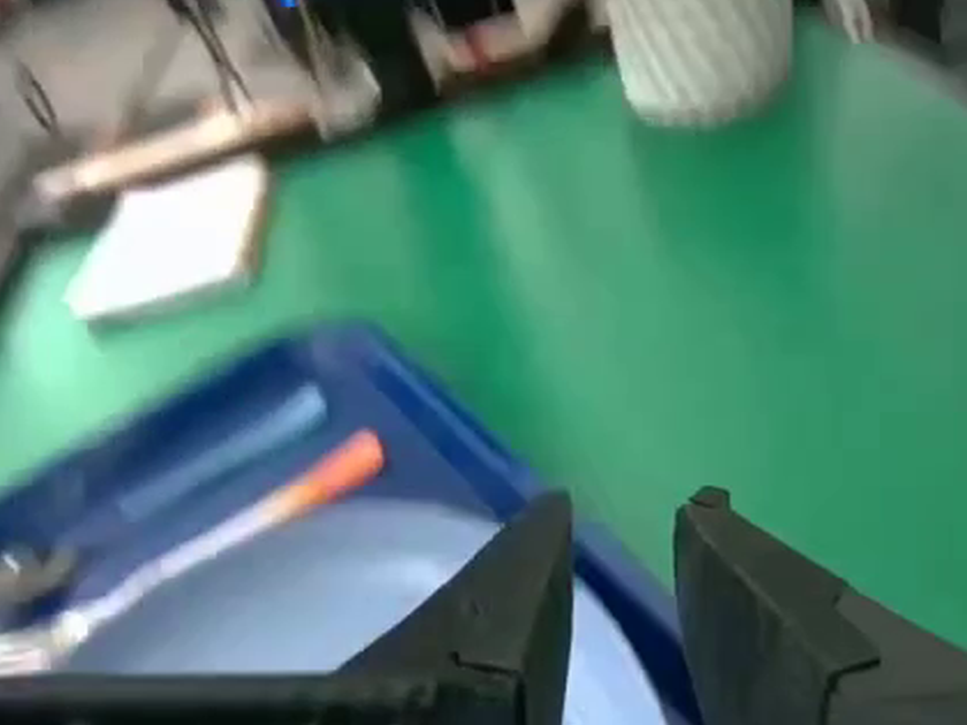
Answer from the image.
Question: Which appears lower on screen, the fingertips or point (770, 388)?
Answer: In the picture, the fingertips appear lower than point (770, 388).

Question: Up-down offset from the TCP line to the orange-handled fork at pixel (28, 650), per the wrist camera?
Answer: Looks like 155 mm down.

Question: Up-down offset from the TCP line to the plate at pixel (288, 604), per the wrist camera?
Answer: Looks like 124 mm down.

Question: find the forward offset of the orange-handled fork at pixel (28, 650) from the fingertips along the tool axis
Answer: About 160 mm.

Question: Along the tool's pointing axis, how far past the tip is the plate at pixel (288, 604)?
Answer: 150 mm from the fingertips.

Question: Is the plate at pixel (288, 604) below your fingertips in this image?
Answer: Yes.

